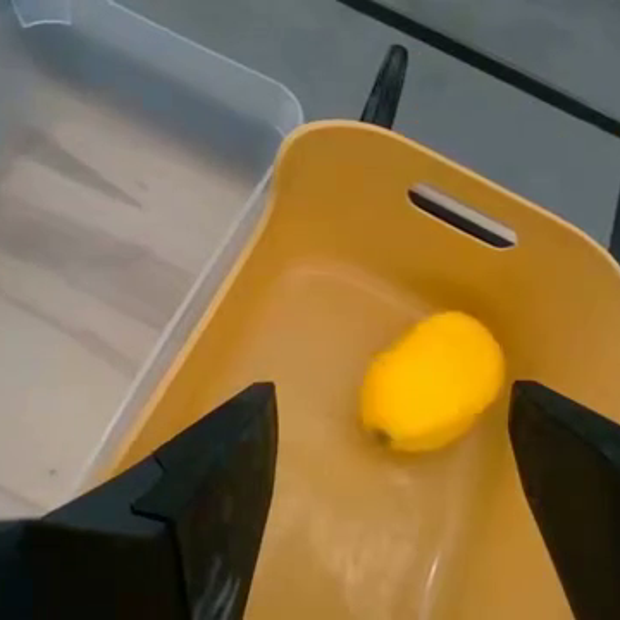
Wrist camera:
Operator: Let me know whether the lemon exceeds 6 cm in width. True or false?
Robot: false
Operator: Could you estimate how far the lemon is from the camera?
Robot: The image puts the lemon at a depth of 21.0 cm.
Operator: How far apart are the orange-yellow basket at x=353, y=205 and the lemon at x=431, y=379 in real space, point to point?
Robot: A string stretched from the orange-yellow basket to the lemon would measure 7.8 cm.
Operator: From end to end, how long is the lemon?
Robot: Taking its longest dimension, the lemon measures about 6.0 cm.
